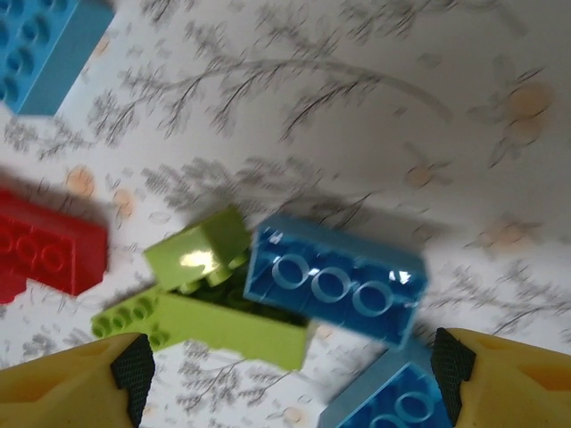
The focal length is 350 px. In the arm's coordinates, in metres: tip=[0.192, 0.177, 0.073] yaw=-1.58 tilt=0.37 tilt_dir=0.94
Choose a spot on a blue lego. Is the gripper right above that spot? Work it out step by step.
Blue lego: at (316, 271)
Going straight down, the gripper lands at: (323, 283)
Gap right in the picture ≈ -0.003 m
Gap up in the picture ≈ 0.004 m
Picture right, in the arm's axes = (cos(yaw), sin(yaw)) = (cos(-1.58), sin(-1.58)) = (-0.009, -1.000)
Picture up, in the arm's axes = (-sin(yaw), cos(yaw)) = (1.000, -0.009)
Move = gap right × picture right + gap up × picture up = -0.003 × (-0.009, -1.000) + 0.004 × (1.000, -0.009) = (0.004, 0.003) m
Goal = tip + move = (0.192, 0.177) + (0.004, 0.003) = (0.196, 0.180) m
Length of the move = √(0.004² + 0.003²) = 0.005 m
Lined up (within 0.02 m)? 0.005 < 0.02, so yes
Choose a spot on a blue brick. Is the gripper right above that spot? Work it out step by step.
Blue brick: at (395, 394)
Going straight down, the gripper lands at: (323, 283)
Gap right in the picture ≈ 0.028 m
Gap up in the picture ≈ -0.048 m
Picture right, in the arm's axes = (cos(yaw), sin(yaw)) = (cos(-1.58), sin(-1.58)) = (-0.009, -1.000)
Picture up, in the arm's axes = (-sin(yaw), cos(yaw)) = (1.000, -0.009)
Move = gap right × picture right + gap up × picture up = 0.028 × (-0.009, -1.000) + (-0.048) × (1.000, -0.009) = (-0.048, -0.028) m
Goal = tip + move = (0.192, 0.177) + (-0.048, -0.028) = (0.144, 0.149) m
Length of the move = √((-0.048)² + (-0.028)²) = 0.056 m
Lined up (within 0.02 m)? 0.056 ≥ 0.02, so no
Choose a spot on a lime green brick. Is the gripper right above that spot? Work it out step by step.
Lime green brick: at (209, 249)
Going straight down, the gripper lands at: (323, 283)
Gap right in the picture ≈ -0.043 m
Gap up in the picture ≈ 0.013 m
Picture right, in the arm's axes = (cos(yaw), sin(yaw)) = (cos(-1.58), sin(-1.58)) = (-0.009, -1.000)
Picture up, in the arm's axes = (-sin(yaw), cos(yaw)) = (1.000, -0.009)
Move = gap right × picture right + gap up × picture up = -0.043 × (-0.009, -1.000) + 0.013 × (1.000, -0.009) = (0.013, 0.043) m
Goal = tip + move = (0.192, 0.177) + (0.013, 0.043) = (0.205, 0.220) m
Length of the move = √(0.013² + 0.043²) = 0.045 m
Lined up (within 0.02 m)? 0.045 ≥ 0.02, so no
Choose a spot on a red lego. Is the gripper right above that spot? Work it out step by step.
Red lego: at (54, 249)
Going straight down, the gripper lands at: (323, 283)
Gap right in the picture ≈ -0.130 m
Gap up in the picture ≈ 0.004 m
Picture right, in the arm's axes = (cos(yaw), sin(yaw)) = (cos(-1.58), sin(-1.58)) = (-0.009, -1.000)
Picture up, in the arm's axes = (-sin(yaw), cos(yaw)) = (1.000, -0.009)
Move = gap right × picture right + gap up × picture up = -0.130 × (-0.009, -1.000) + 0.004 × (1.000, -0.009) = (0.005, 0.130) m
Goal = tip + move = (0.192, 0.177) + (0.005, 0.130) = (0.197, 0.307) m
Length of the move = √(0.005² + 0.130²) = 0.130 m
Lined up (within 0.02 m)? 0.130 ≥ 0.02, so no
